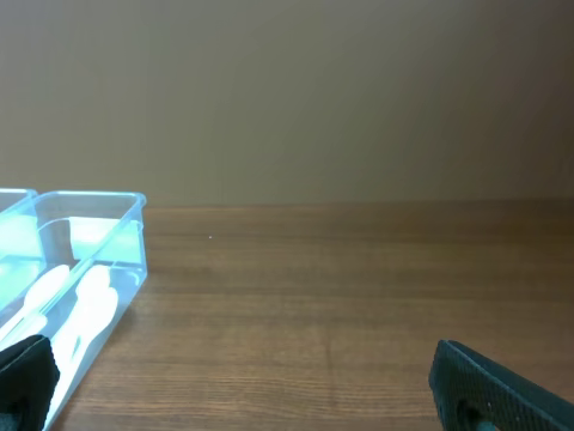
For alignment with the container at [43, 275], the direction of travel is left.
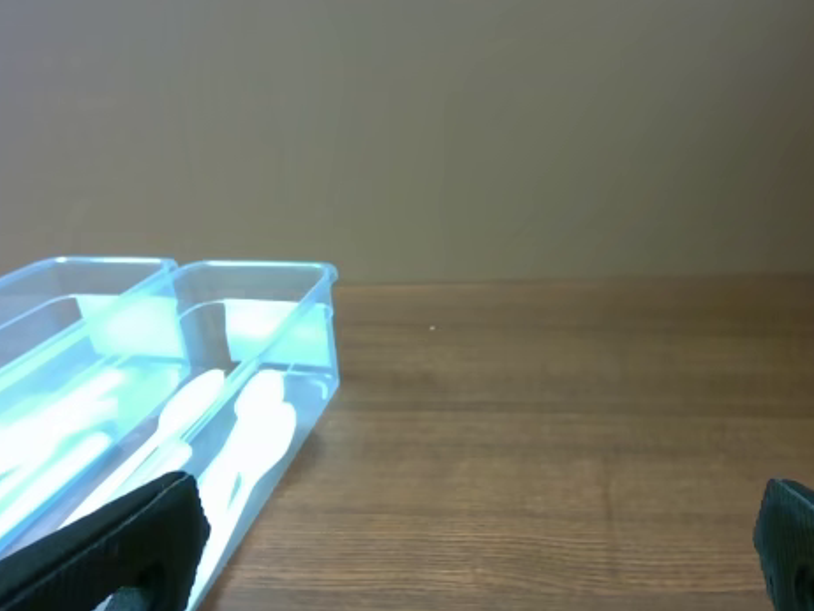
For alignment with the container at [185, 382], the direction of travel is left.
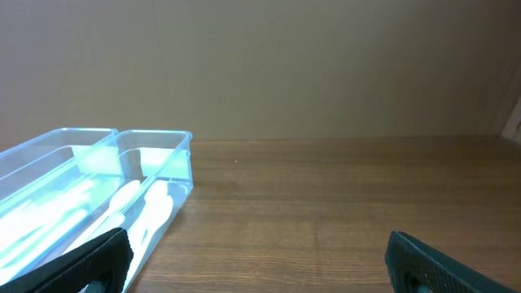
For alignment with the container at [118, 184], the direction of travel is left.
